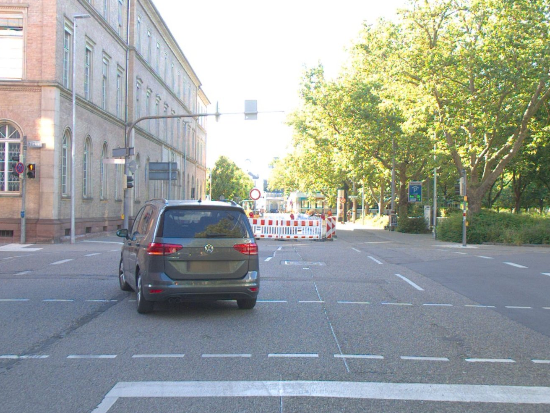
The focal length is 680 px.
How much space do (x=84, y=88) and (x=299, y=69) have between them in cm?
2623

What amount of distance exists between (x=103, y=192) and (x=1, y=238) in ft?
28.9

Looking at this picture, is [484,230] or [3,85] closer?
[3,85]

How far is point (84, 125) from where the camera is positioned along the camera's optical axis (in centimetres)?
3091

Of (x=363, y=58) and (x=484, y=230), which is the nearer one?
(x=484, y=230)

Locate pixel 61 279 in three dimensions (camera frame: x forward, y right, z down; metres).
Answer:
(14.58, -4.53, 1.47)

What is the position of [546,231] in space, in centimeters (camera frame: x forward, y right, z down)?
(3081, 1253, 110)

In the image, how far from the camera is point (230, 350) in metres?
7.33

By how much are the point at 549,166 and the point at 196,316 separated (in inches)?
1523

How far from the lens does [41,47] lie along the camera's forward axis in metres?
26.8

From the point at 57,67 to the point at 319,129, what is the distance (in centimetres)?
3811

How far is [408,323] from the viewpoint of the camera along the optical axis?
915 cm

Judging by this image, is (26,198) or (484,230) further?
(484,230)

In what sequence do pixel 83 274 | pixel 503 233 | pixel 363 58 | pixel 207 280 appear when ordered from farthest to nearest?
pixel 363 58
pixel 503 233
pixel 83 274
pixel 207 280

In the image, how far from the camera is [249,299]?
9404mm

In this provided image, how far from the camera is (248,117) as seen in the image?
3040 cm

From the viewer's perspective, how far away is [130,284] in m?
12.3

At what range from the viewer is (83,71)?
3067cm

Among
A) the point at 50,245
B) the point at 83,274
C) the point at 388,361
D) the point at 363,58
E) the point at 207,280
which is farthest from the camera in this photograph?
the point at 363,58

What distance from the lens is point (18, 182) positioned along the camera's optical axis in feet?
97.9

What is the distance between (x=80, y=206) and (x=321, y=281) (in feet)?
62.6

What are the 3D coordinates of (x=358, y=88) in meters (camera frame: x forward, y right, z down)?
(48.73, 6.07, -8.15)

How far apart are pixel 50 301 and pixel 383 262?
10755 millimetres
